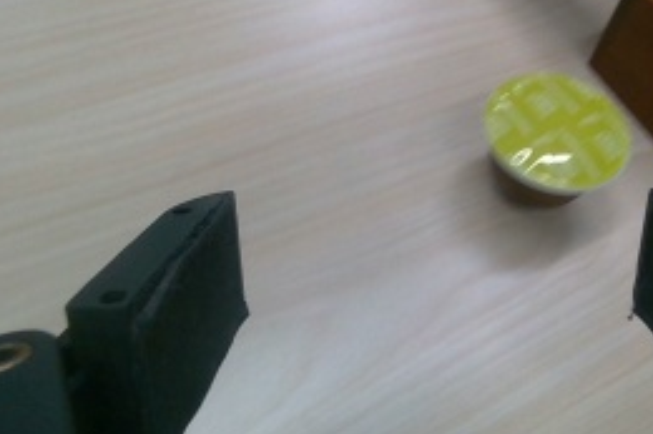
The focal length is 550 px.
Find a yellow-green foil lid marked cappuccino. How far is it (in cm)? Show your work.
Location: (553, 124)
Edge pixels: (488, 101), (621, 167)
Span in the image = √((621 - 488)² + (167 - 101)²) = 148 px
Physical span ≈ 5.2 cm
Depth = focal length × physical span / span in the image = 550 × 5.2 / 148 = 19.3 cm
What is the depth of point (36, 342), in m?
0.065
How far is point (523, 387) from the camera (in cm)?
18.3
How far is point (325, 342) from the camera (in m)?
0.185
